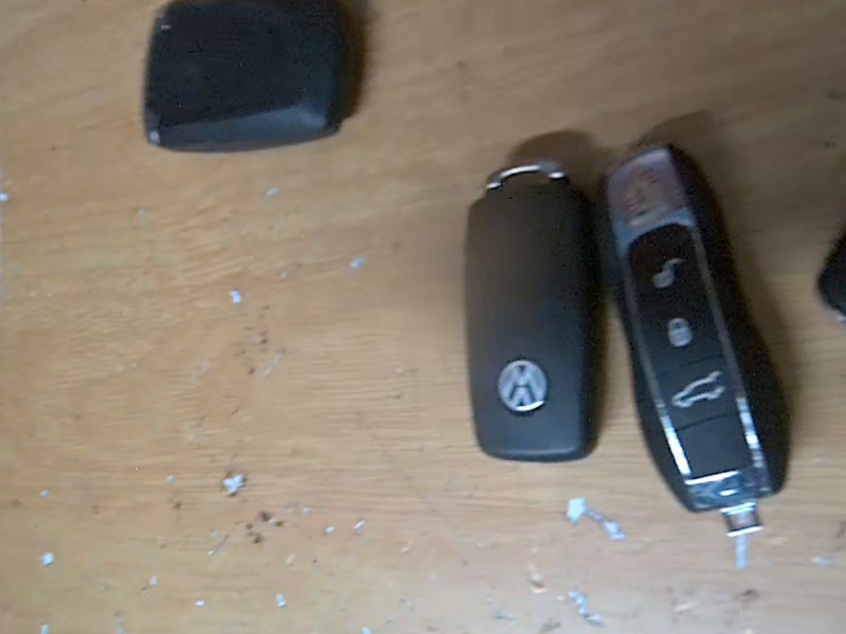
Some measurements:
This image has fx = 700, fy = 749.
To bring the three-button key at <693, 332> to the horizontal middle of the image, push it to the left.
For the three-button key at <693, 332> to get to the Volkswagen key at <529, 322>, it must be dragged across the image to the left.
